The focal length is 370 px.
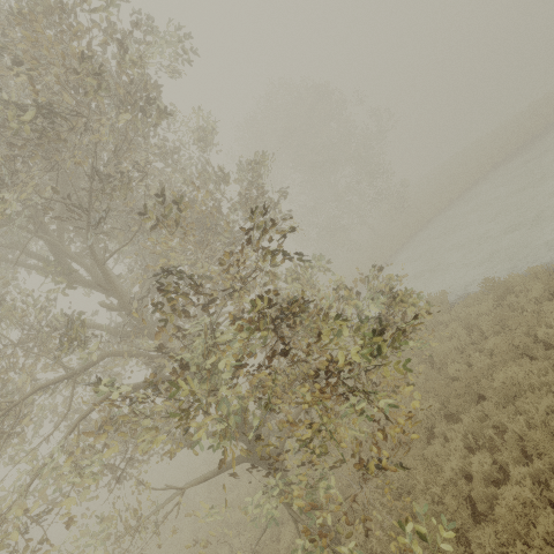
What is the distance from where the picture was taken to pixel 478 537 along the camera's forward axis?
665cm

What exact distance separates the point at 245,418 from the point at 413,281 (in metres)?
17.1

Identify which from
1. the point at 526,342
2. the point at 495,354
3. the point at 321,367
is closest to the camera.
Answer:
the point at 321,367

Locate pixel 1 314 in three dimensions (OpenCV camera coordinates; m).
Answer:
(-5.04, 0.67, 6.64)

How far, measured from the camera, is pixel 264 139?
109 feet

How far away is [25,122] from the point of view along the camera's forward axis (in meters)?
4.60

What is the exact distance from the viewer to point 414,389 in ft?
37.7

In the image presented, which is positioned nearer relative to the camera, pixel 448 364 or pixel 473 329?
pixel 448 364

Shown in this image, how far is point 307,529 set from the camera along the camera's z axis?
5.69 m

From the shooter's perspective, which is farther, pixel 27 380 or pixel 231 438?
pixel 27 380

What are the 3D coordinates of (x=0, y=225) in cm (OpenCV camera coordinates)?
(-527, -99, 684)

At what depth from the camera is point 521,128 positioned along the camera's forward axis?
30097 mm

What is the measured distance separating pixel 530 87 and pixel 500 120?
47.4ft

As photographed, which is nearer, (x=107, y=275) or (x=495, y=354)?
(x=107, y=275)

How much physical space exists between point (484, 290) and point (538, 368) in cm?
588

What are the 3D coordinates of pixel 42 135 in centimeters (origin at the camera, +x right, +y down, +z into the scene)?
(-339, -205, 515)

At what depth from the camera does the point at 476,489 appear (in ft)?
23.3

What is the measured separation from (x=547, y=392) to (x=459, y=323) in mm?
4839

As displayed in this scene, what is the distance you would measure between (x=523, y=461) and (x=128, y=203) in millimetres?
8965

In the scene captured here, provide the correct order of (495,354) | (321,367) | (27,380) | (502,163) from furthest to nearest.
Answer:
(502,163), (495,354), (27,380), (321,367)

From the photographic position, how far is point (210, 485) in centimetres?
1534
